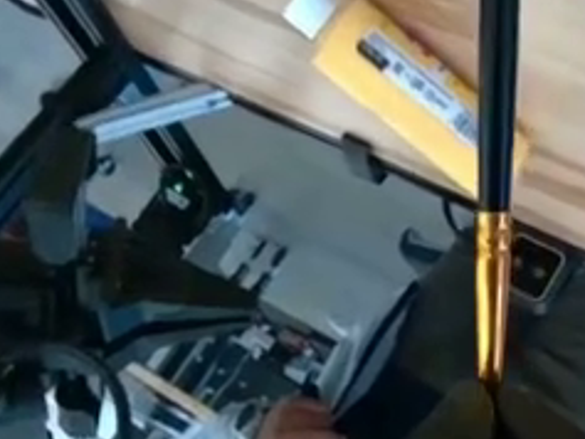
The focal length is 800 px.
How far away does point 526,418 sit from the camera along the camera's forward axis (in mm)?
87

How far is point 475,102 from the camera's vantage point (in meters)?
0.47

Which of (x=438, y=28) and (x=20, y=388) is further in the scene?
(x=438, y=28)

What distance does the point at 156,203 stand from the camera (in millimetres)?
984

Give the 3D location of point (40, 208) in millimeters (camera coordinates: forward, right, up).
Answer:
(350, -101, 4)

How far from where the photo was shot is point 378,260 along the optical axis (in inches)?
143.80

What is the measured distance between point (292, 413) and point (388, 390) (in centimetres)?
13.4

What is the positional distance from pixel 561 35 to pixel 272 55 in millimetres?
266

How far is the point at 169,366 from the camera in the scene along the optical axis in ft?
13.56

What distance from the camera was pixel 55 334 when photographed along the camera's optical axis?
1.292 ft

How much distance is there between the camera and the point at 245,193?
13.179ft

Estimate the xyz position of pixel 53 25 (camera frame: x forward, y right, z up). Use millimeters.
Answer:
(850, -230, 189)

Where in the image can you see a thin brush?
(494, 55)

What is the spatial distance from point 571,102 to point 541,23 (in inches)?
2.31

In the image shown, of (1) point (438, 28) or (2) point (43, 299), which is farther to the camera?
(1) point (438, 28)

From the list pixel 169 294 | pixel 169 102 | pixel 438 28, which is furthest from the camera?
pixel 169 102

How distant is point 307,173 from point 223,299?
2.90 m

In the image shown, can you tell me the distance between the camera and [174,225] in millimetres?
976
